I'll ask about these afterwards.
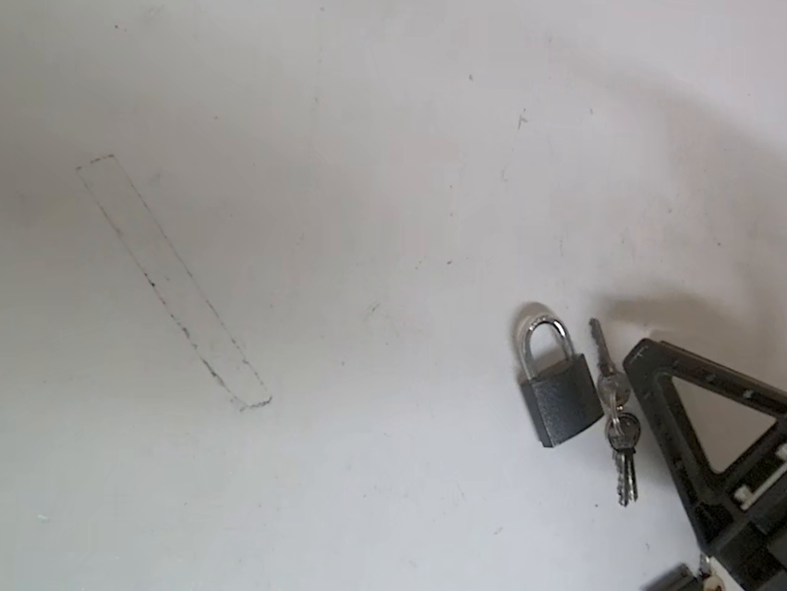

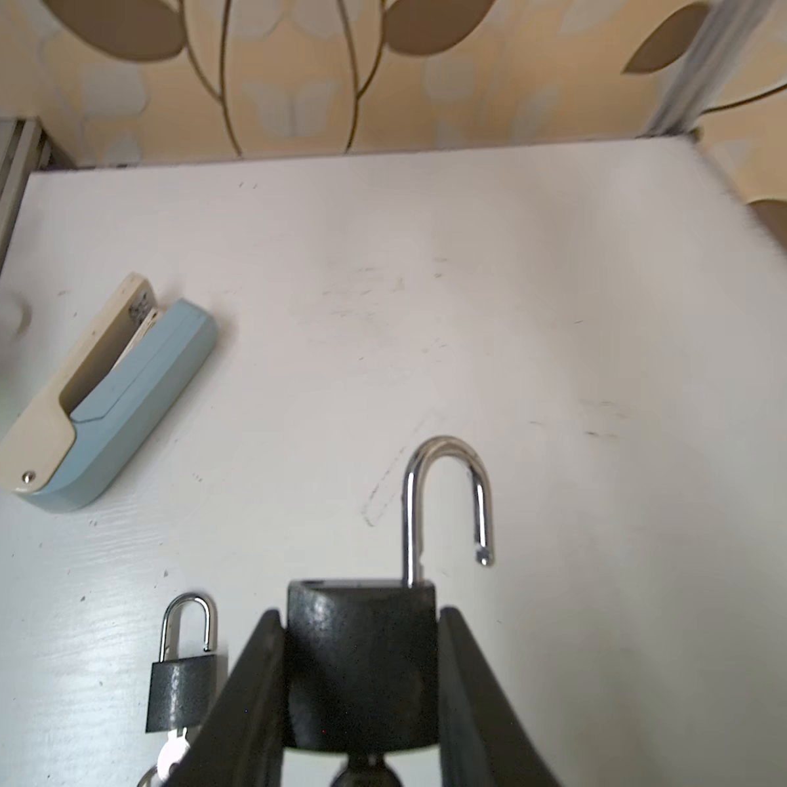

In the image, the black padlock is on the left.
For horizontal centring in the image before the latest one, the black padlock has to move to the left.
